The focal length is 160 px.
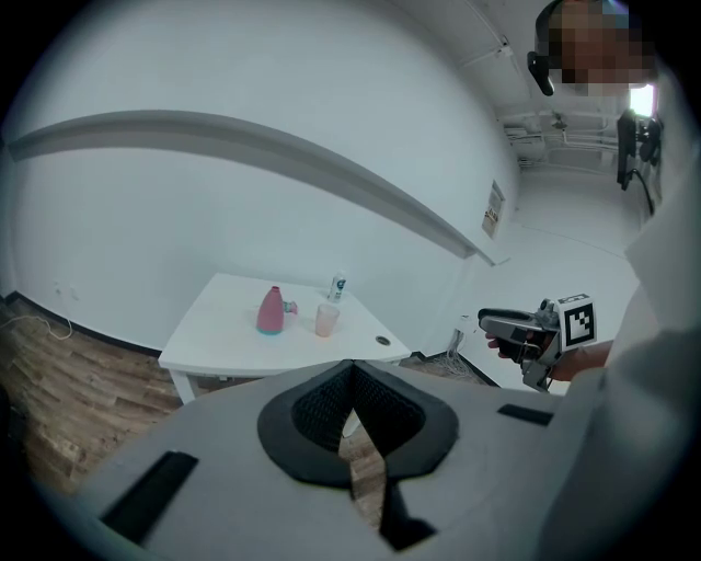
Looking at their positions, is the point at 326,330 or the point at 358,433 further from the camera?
the point at 358,433

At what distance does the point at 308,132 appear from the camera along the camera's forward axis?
61.2cm

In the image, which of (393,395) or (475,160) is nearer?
(393,395)

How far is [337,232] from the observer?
3.300 feet

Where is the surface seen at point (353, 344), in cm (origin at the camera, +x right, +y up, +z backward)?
(1.4, -24.3, -59.0)

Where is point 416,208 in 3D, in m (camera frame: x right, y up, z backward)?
(0.518, 0.547, -1.164)

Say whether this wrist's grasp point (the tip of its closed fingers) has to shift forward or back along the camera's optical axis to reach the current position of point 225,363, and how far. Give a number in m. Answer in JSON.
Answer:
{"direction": "forward", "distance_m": 0.213}

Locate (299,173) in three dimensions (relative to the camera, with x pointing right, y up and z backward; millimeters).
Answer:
(-275, 585, -800)

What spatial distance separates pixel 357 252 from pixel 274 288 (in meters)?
0.719

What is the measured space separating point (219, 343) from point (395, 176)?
44.58 inches

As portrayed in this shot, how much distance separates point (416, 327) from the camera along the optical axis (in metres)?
1.696

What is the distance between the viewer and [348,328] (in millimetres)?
688

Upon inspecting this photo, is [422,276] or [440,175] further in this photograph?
[422,276]

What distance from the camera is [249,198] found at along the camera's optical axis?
738 millimetres

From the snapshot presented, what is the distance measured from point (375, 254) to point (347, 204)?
40.1 cm

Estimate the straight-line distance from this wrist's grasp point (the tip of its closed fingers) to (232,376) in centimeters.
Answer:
41.8

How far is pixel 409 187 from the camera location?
932mm

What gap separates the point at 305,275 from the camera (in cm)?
100.8

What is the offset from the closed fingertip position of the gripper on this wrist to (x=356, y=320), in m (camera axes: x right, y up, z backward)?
(0.026, -0.144, -0.670)

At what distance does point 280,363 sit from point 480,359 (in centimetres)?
271.4

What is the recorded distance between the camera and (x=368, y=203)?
1.022 m

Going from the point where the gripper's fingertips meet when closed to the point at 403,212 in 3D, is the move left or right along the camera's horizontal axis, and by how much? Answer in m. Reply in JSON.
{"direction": "right", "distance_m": 0.397}

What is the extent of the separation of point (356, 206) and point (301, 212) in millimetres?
347

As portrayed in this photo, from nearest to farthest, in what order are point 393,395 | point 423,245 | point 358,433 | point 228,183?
point 393,395 < point 228,183 < point 358,433 < point 423,245

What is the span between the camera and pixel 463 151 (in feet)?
3.345

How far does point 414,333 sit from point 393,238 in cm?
112.7

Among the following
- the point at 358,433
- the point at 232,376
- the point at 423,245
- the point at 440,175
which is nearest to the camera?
the point at 232,376
